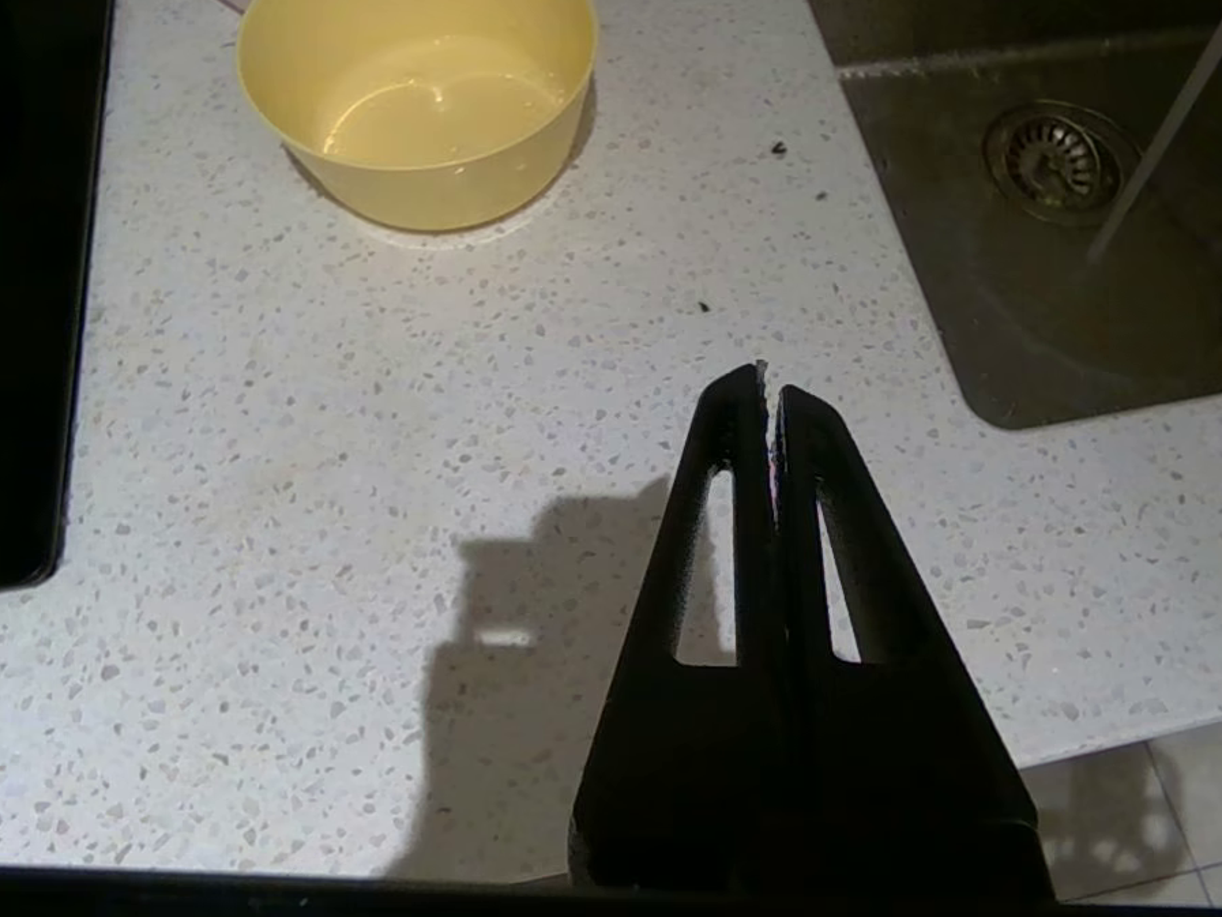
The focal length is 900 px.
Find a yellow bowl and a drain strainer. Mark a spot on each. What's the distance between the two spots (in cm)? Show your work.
Yellow bowl: pixel (416, 41), depth ≈ 33.8 cm
Drain strainer: pixel (1063, 157), depth ≈ 64.3 cm
Difference in the image plane ≈ 37.8 cm
Depth difference = 64.3 − 33.8 = 30.5 cm
Straight-line distance = √(difference in the image plane² + depth difference²) = √(37.8² + 30.5²) = 48.6 cm
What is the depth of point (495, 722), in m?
0.246
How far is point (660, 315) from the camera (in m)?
0.303
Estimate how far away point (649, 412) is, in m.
0.287
